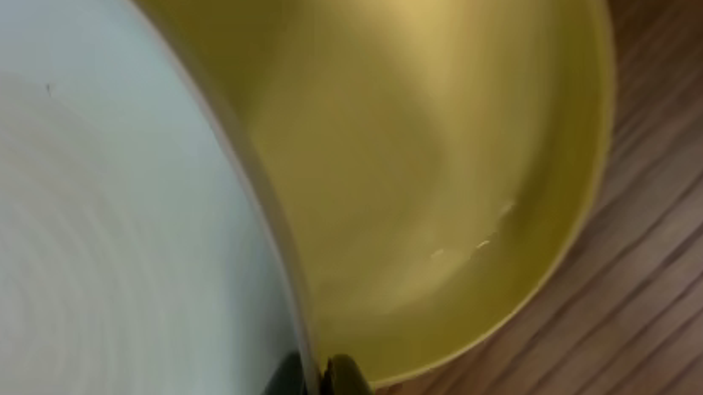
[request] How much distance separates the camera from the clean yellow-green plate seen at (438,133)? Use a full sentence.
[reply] The camera sees the clean yellow-green plate seen at (438,133) at a depth of 6.5 inches.
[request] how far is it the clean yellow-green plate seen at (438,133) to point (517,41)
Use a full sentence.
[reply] The vector from the clean yellow-green plate seen at (438,133) to point (517,41) has a length of 1.3 inches.
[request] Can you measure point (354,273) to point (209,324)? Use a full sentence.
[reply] Point (209,324) lies at a distance from point (354,273) of about 3.3 inches.
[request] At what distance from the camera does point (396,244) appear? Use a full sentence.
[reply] Seen from the camera, point (396,244) lies at a depth of 7.1 inches.
